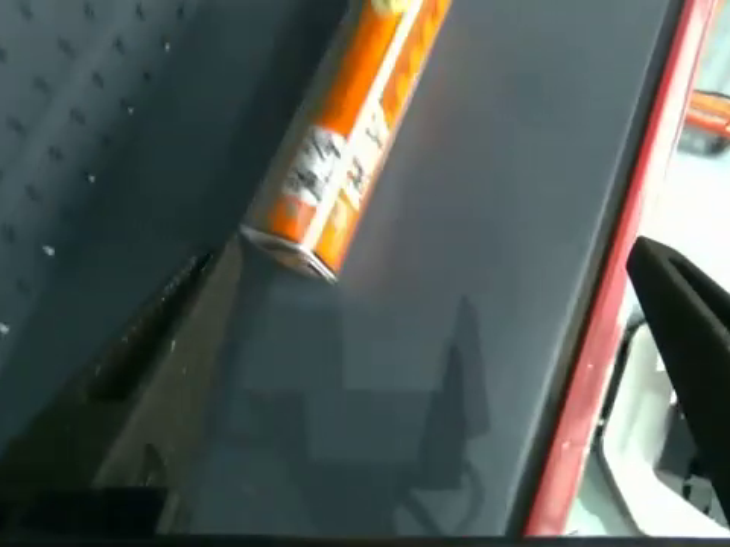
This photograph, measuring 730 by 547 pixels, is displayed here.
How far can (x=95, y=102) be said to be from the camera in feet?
0.981

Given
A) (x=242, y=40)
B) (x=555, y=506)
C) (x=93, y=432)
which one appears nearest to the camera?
(x=93, y=432)

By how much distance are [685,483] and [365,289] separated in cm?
90.4

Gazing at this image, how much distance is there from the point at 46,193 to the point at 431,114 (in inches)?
8.66

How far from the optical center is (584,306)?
0.233 meters

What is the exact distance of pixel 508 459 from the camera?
210mm

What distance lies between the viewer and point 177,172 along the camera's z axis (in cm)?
29.9

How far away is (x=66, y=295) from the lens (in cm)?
28.8

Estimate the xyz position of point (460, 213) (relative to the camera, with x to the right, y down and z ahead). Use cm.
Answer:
(4.8, -3.0, 24.9)

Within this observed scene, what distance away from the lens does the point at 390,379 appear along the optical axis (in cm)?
23.2

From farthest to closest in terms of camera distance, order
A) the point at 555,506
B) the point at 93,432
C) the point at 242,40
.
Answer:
the point at 242,40, the point at 555,506, the point at 93,432

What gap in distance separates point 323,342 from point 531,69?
7.26 inches

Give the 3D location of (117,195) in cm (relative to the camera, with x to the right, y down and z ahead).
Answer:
(-14.7, -4.7, 30.4)

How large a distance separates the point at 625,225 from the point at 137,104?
0.979ft

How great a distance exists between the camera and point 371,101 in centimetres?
24.3

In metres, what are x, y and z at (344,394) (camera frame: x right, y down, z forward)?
(-0.009, 0.057, 0.234)

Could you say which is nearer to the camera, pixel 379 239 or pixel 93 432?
pixel 93 432

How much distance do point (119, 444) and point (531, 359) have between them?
0.186 m

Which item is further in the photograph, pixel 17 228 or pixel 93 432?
pixel 17 228

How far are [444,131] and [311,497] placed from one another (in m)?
0.196

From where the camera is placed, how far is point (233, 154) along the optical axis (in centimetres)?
29.9

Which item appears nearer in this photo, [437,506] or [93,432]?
[93,432]

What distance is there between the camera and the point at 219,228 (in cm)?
28.0
